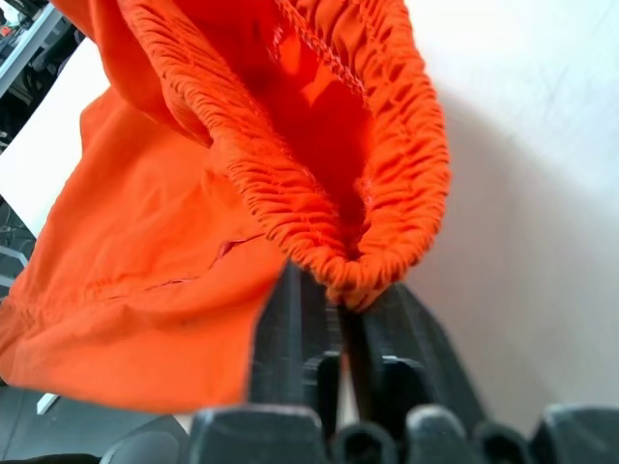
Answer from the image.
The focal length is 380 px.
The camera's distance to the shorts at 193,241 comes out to 21.0 centimetres.
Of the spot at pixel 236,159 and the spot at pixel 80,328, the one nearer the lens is the spot at pixel 236,159.
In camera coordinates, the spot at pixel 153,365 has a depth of 18.4 centimetres.
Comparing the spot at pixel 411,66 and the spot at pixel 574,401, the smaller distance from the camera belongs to the spot at pixel 411,66.
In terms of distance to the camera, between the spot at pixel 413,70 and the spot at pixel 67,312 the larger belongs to the spot at pixel 67,312.
